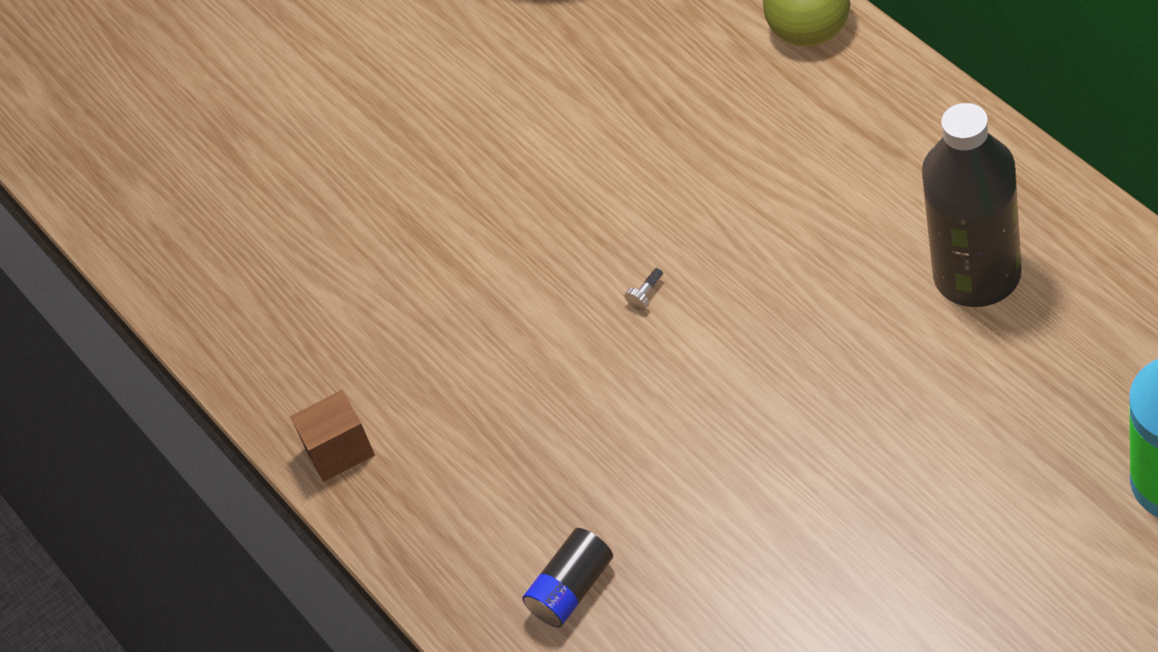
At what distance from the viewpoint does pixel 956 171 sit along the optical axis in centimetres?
170.5

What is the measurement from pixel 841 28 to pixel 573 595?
527 millimetres

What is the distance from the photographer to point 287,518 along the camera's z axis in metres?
2.552

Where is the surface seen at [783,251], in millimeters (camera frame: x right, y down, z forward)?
(150, -54, 1864)

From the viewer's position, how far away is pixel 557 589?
66.57 inches

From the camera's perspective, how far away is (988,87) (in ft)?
8.671

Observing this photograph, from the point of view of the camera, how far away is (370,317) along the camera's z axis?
6.220 ft

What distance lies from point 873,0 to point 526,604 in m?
1.214

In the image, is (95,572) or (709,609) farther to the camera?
(95,572)

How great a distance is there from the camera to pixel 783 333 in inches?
71.69

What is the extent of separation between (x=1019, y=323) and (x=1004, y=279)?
0.033 meters

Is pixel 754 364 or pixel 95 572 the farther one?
pixel 95 572

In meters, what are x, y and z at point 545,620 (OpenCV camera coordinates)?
(-0.023, 0.198, 1.709)

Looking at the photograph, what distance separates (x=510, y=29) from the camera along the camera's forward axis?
2045 millimetres

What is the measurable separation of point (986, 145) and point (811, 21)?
27.5 cm

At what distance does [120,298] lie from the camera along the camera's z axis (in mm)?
1950

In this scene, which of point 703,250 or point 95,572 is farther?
point 95,572
